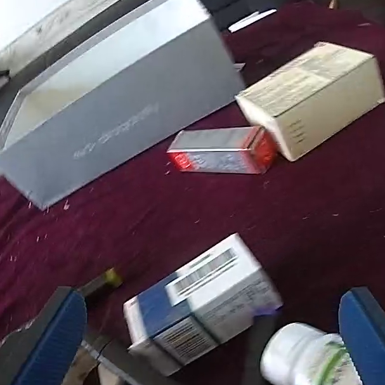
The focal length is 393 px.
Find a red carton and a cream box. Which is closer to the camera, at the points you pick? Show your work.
Red carton: pixel (220, 152), depth ≈ 30.9 cm
Cream box: pixel (314, 98), depth ≈ 27.5 cm
Depths: 27.5 < 30.9
Closer to the camera: cream box
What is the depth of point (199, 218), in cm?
30.1
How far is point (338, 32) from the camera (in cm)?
42.1
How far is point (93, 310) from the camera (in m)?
0.277
